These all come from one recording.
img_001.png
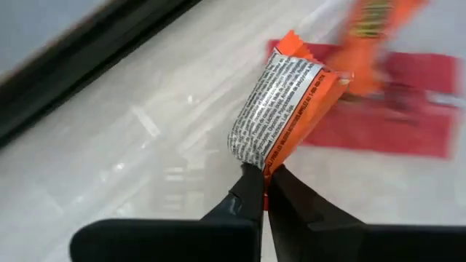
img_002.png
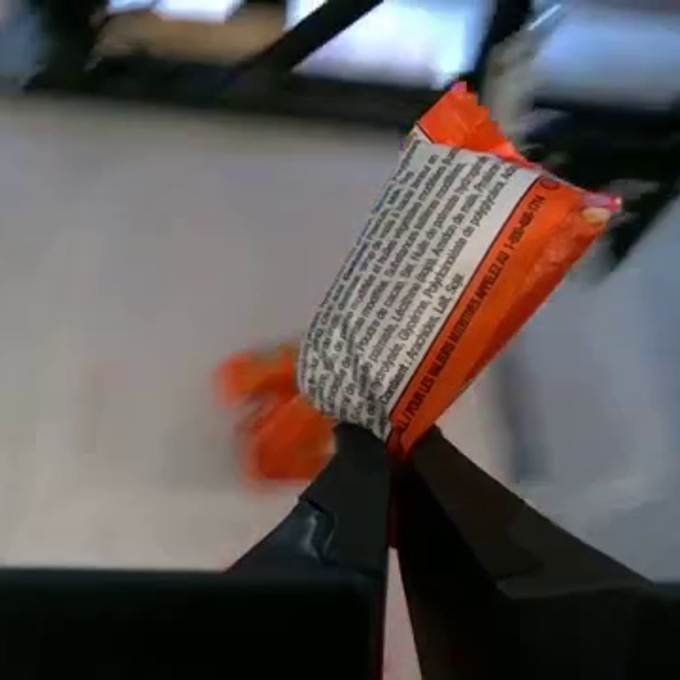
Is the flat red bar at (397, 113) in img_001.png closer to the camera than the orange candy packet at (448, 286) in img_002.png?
no
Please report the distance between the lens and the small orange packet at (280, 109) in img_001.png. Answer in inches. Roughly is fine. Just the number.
4
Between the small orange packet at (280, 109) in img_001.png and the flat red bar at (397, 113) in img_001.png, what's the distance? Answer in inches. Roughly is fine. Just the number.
3
